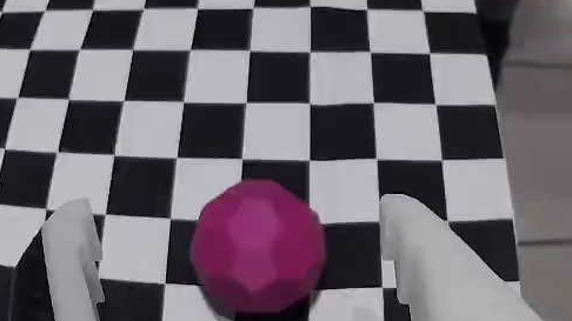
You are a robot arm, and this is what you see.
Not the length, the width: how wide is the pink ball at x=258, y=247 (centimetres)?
3.2

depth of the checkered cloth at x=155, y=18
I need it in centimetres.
22.0

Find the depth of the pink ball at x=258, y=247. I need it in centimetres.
14.4

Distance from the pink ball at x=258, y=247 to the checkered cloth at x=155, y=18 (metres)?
0.108

